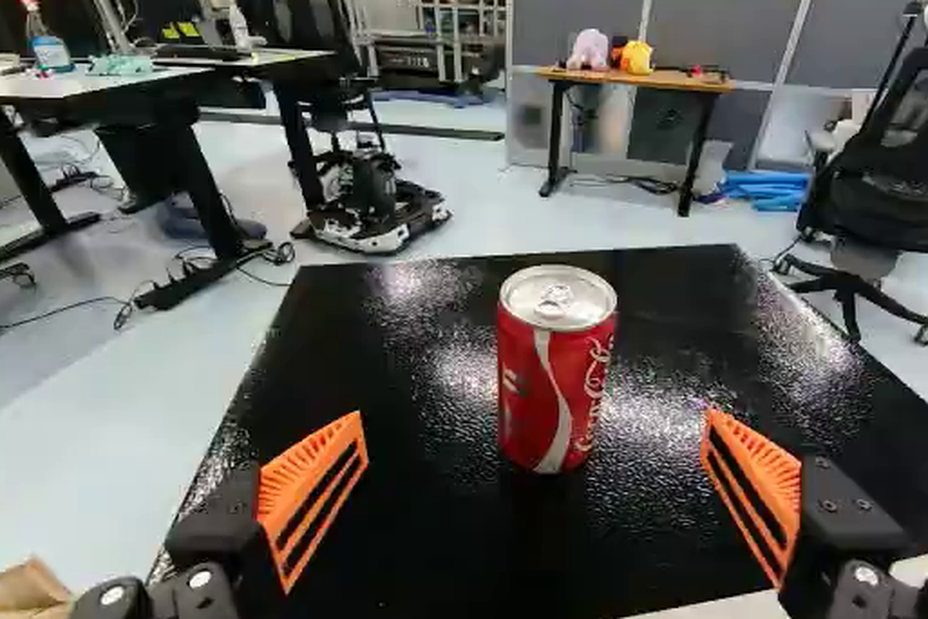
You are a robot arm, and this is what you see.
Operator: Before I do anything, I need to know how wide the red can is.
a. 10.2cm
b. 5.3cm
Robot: b.
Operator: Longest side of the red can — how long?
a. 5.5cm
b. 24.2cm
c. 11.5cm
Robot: c.
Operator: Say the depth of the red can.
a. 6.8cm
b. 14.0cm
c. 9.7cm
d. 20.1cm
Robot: d.
